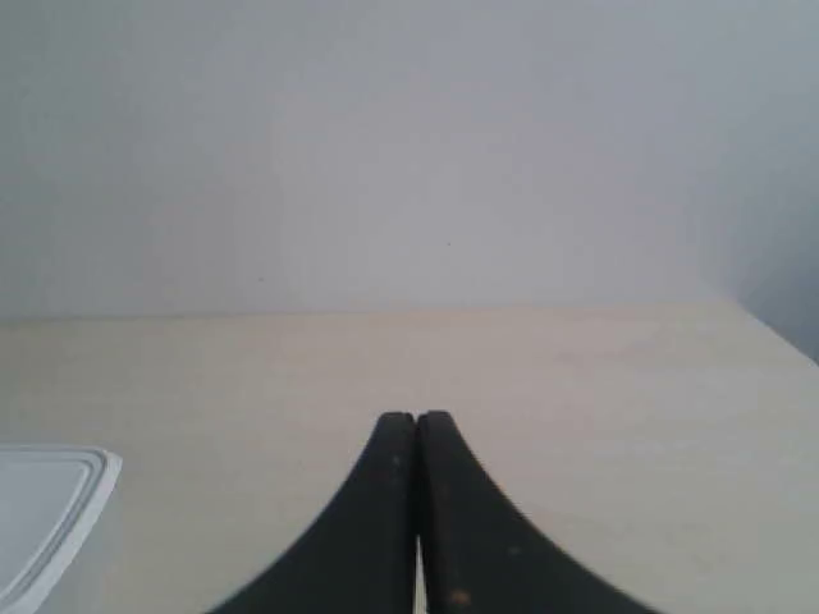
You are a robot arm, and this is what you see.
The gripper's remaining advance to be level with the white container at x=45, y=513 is 22.3 cm.
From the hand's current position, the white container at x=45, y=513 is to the left.
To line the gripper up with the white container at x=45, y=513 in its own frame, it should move 22.5 cm to the left and 20.1 cm down.
